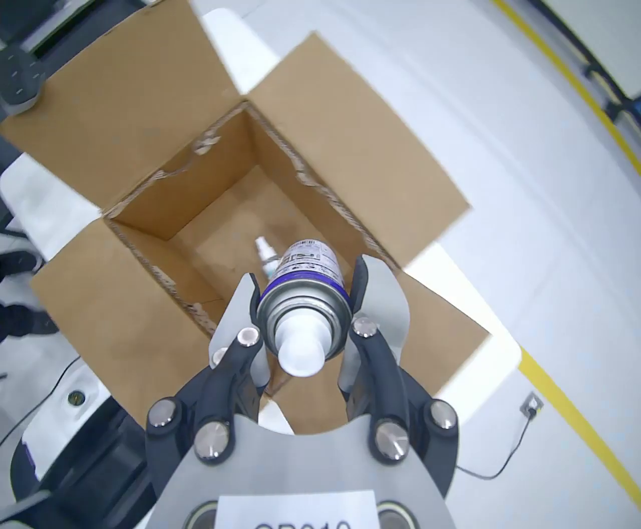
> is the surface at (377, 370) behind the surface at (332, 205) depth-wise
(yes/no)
No
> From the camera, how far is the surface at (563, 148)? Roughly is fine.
Approx. 128 cm
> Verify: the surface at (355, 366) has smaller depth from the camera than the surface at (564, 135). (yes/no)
Yes
